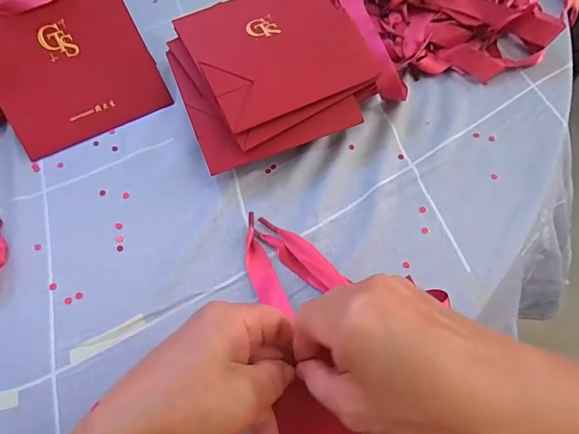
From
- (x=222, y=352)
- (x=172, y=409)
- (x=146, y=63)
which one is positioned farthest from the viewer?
(x=146, y=63)

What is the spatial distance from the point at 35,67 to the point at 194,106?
0.153 meters

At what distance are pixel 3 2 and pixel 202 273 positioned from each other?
11.51 inches

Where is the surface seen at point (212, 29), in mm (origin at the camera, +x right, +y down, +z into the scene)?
(-69, -168, 346)

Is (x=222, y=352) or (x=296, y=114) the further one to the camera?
(x=296, y=114)

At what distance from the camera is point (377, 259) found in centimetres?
30.8

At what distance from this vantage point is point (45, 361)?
265mm

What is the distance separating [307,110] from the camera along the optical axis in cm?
32.7

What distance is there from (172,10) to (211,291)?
1.109 ft

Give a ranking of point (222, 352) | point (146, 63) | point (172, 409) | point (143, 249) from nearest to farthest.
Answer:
point (172, 409) < point (222, 352) < point (143, 249) < point (146, 63)

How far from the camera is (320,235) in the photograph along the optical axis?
313mm

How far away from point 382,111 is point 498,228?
0.149 metres

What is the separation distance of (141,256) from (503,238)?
0.297 meters

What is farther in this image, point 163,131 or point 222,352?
point 163,131

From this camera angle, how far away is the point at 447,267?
1.017 ft

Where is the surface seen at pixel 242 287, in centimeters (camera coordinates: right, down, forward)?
(-3.7, 5.5, 29.5)

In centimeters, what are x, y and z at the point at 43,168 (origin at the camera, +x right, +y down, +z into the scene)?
(-22.3, -4.4, 33.9)

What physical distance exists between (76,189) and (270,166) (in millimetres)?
172

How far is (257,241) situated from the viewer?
1.008 feet

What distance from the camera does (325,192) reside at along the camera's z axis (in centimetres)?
33.4

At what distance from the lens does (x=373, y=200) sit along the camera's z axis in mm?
331

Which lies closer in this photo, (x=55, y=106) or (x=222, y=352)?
(x=222, y=352)

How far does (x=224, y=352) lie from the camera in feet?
0.610
